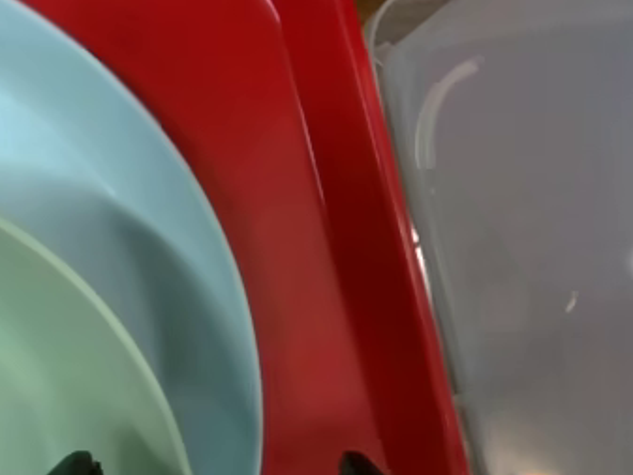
[request] What's farther from the viewpoint: point <586, 153> or point <145, 21>? Tell me briefly.
[reply] Probably point <586, 153>.
[request] Is point <622, 269> out past 100 millimetres from the camera? (Y/N)
[reply] Y
[request] Point <322, 162> vs point <21, 449>: is the first one farther from the camera? (Y/N)
[reply] Y
[request] Which is nearer in depth, point <216, 417> or point <365, 231>? Tell me briefly.
[reply] Point <216, 417>, it seems.
